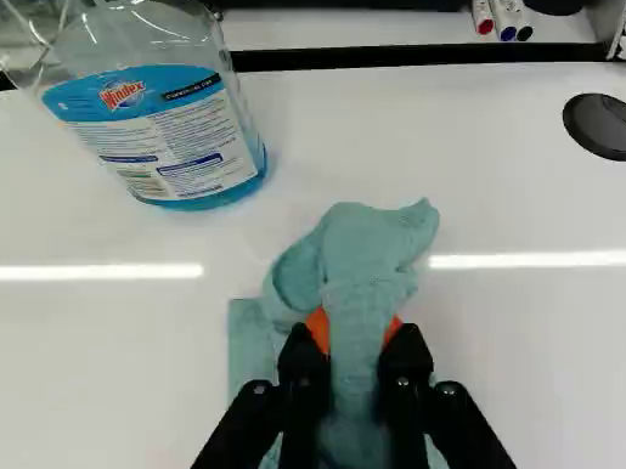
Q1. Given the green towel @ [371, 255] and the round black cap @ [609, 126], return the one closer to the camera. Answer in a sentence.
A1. Of the green towel @ [371, 255] and the round black cap @ [609, 126], nearest the camera position is the green towel.

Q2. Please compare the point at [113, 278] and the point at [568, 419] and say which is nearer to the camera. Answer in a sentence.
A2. In the depth comparison of the point at [113, 278] and the point at [568, 419], the closer one is the point at [568, 419].

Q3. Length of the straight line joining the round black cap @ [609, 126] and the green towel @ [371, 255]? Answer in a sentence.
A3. The round black cap @ [609, 126] and the green towel @ [371, 255] sit about 30.9 centimeters from each other.

